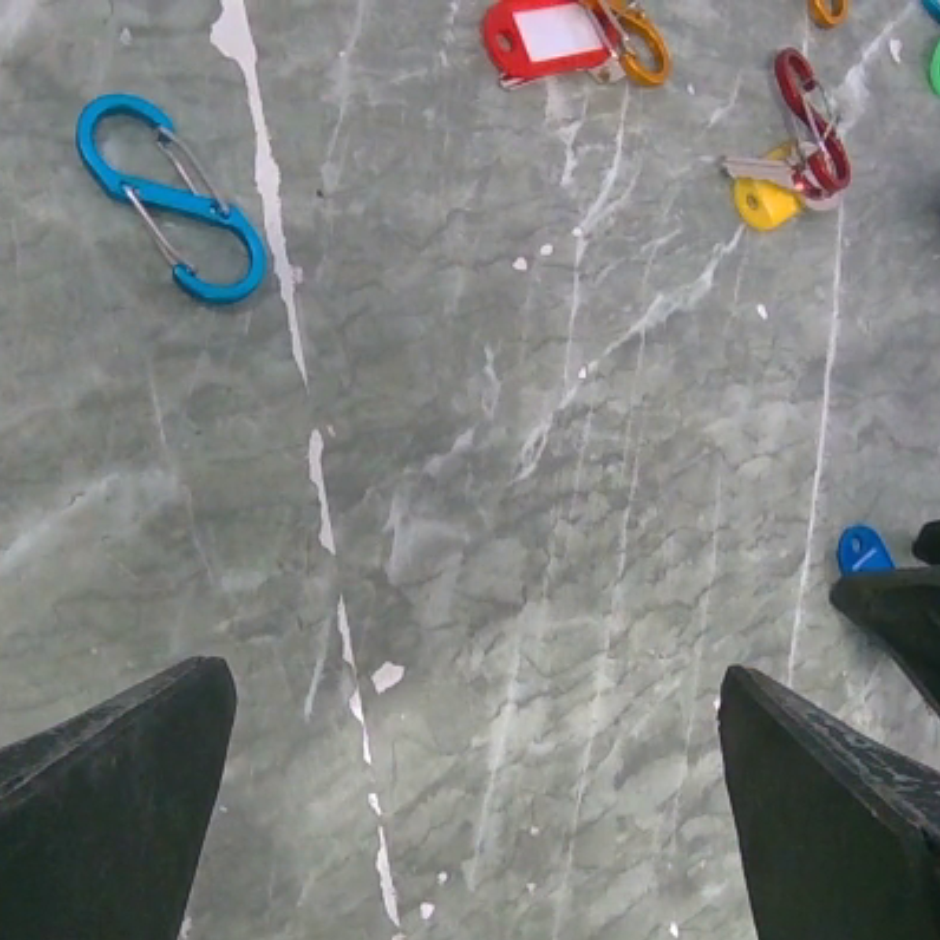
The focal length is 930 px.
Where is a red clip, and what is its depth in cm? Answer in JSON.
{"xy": [825, 175], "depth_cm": 31.8}
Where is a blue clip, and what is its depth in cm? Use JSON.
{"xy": [194, 201], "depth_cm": 21.2}
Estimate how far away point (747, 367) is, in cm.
30.3
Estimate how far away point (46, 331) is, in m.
0.200
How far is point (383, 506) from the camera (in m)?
0.236
